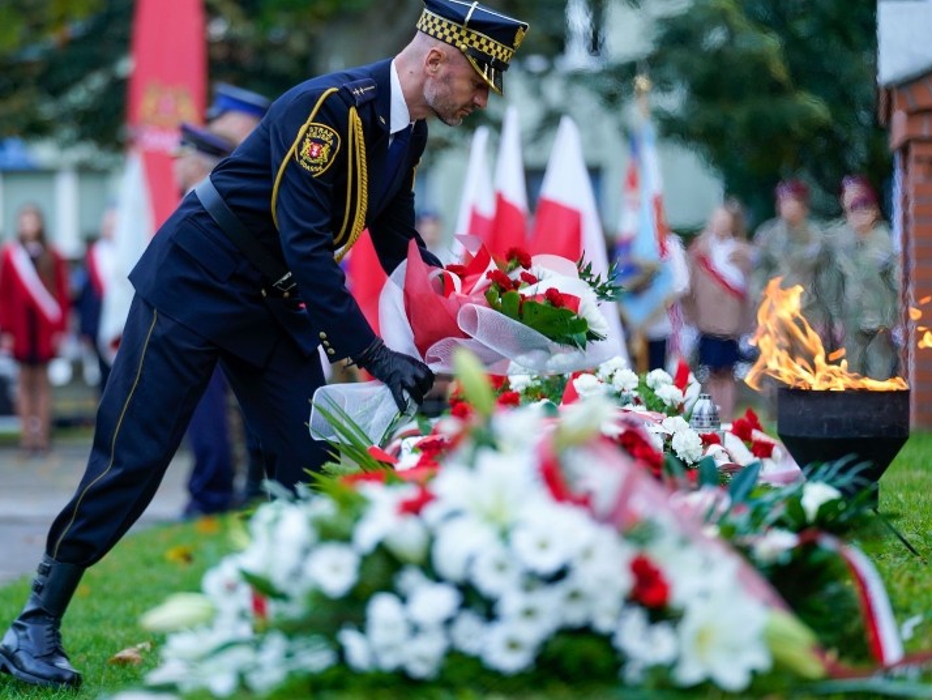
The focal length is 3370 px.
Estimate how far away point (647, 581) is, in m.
5.703
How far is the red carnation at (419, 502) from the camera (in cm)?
598.0
